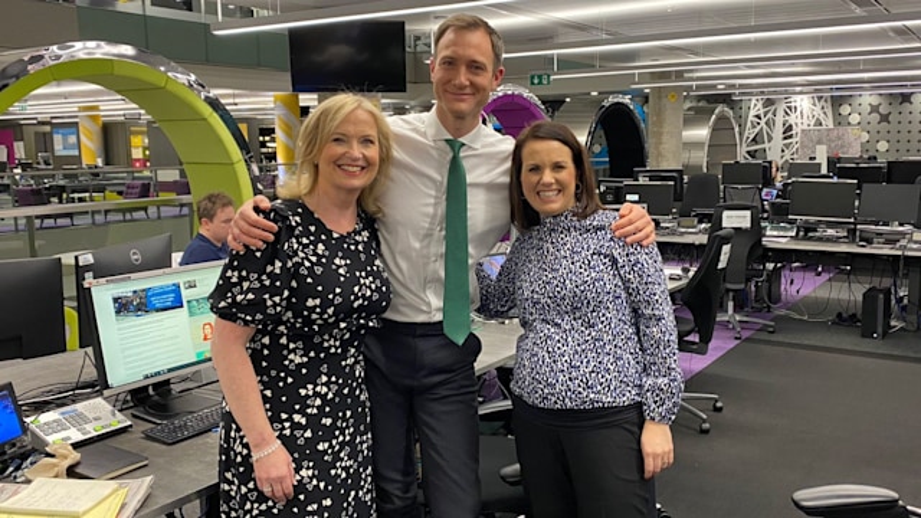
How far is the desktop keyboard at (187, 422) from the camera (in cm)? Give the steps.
Opposite edges: (144, 436), (222, 410)
Physical size across the view ~ 25.8 cm
Size in pixels = sqrt((222 - 144)**2 + (436 - 410)**2) = 82 px
Focal length ~ 760 px
Distance from the camera = focal length * physical size / size in pixels = 760 * 25.8 / 82 = 239.1 cm
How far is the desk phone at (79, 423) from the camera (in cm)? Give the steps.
Opposite edges: (33, 438), (121, 412)
Physical size across the view ~ 27.7 cm
Size in pixels = sqrt((121 - 33)**2 + (438 - 412)**2) = 92 px
Distance from the camera = focal length * physical size / size in pixels = 760 * 27.7 / 92 = 228.8 cm
